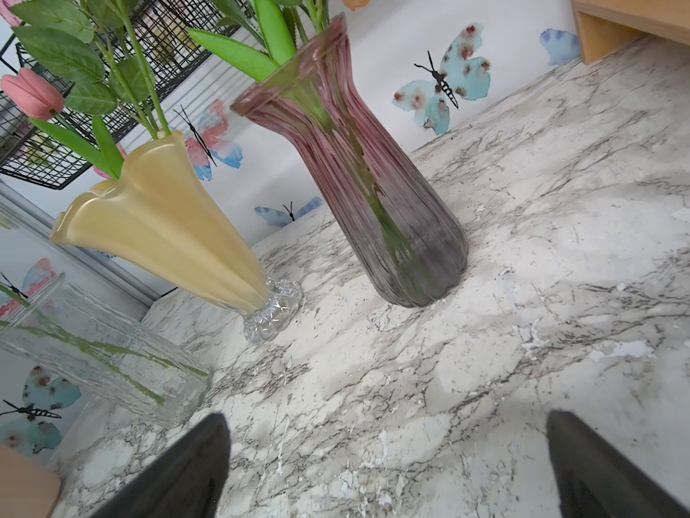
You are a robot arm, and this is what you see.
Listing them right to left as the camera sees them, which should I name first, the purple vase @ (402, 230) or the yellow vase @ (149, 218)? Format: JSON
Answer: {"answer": "the purple vase"}
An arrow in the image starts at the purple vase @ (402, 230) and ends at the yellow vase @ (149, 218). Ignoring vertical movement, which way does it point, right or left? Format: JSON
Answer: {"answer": "left"}
